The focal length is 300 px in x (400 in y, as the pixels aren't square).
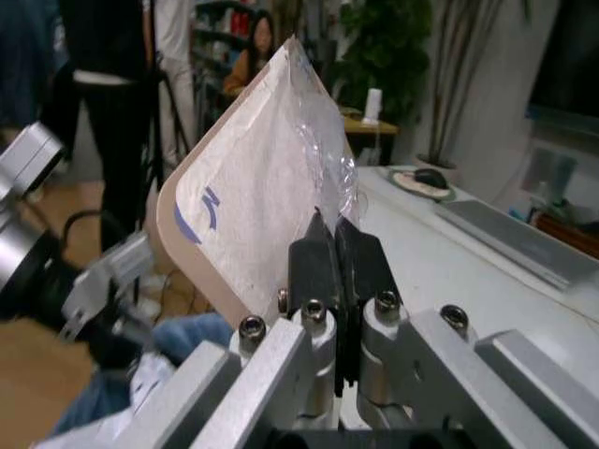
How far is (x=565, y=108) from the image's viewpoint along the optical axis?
1926 millimetres

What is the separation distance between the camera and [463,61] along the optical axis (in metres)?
2.48

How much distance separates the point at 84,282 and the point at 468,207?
882mm

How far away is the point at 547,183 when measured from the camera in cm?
166.7

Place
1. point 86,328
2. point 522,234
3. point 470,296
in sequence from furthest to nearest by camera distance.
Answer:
point 522,234
point 470,296
point 86,328

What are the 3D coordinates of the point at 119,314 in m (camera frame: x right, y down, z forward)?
(-0.165, 0.063, 0.279)

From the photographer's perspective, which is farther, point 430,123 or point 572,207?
point 430,123

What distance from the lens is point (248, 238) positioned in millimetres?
151

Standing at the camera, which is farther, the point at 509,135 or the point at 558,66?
the point at 509,135

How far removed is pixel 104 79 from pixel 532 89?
2561 mm

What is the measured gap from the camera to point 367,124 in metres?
1.89

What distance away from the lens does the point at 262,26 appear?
2.40 metres

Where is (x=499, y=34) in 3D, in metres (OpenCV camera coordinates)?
(1.590, -1.120, 2.340)

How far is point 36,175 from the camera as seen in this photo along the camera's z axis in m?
0.26

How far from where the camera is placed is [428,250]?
64.0 centimetres

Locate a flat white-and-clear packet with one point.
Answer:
(249, 210)

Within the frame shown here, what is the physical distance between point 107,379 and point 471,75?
2855 millimetres

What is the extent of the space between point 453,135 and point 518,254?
2274mm
